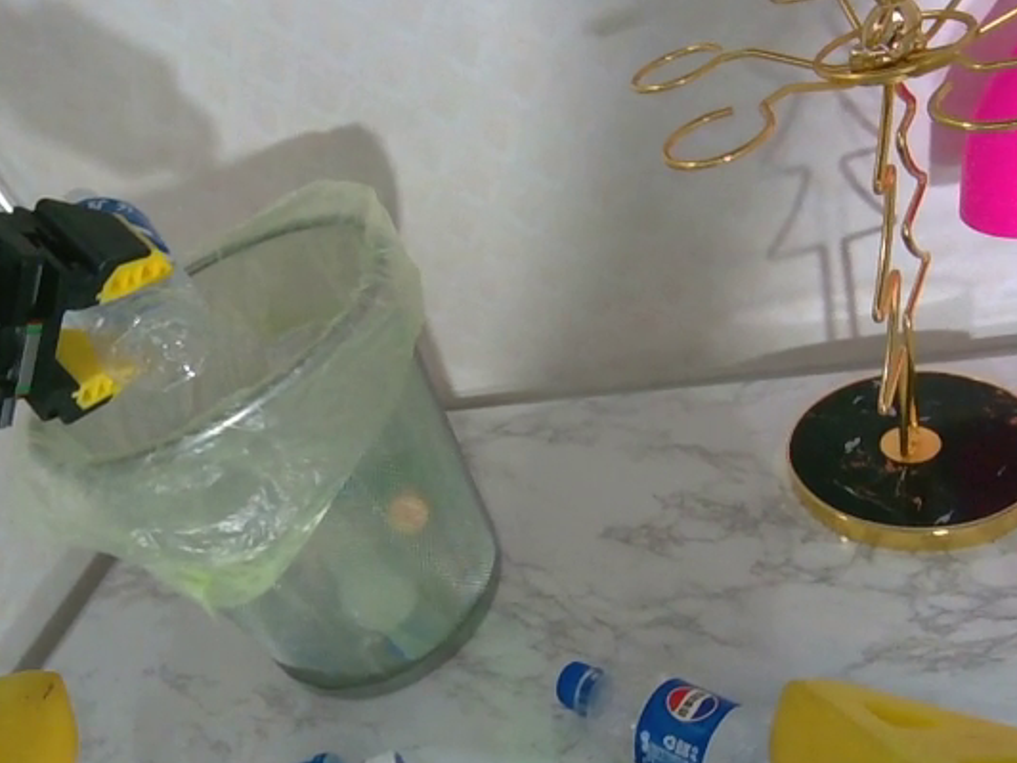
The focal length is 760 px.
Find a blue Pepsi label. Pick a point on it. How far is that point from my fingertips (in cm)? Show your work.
Where the fingertips would meet: pixel (423, 717), depth: about 9.3 cm
Blue Pepsi label: pixel (679, 718), depth: about 40.4 cm
Ahead = object depth - fingertip depth = 40.4 - 9.3 = 31.1 cm
Right of the fingertips: about 14.1 cm
Down from the fingertips: about 12.1 cm
Total distance = sqrt(ahead^2 + right^2 + down^2) = sqrt(31.1^2 + 14.1^2 + 12.1^2) = 36.2 cm
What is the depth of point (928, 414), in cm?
52.5
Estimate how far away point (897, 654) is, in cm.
43.7
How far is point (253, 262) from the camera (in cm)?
58.5
